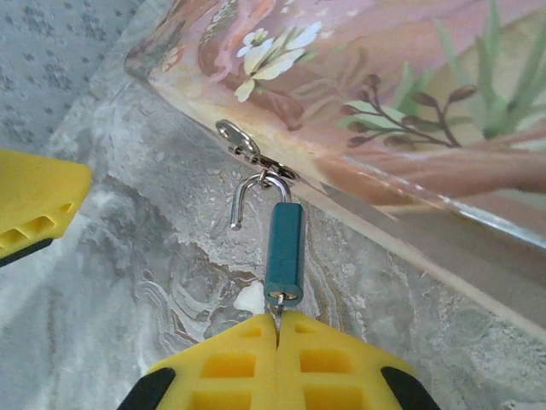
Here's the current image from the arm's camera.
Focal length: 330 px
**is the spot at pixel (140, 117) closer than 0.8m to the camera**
Yep

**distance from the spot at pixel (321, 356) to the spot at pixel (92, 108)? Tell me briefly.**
Somewhere around 0.52m.

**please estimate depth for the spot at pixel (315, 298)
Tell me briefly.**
Close to 0.15m.

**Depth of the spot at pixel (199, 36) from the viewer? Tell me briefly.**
0.14m from the camera.

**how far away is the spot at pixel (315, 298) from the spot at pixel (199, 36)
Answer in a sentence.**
My estimate is 0.13m.

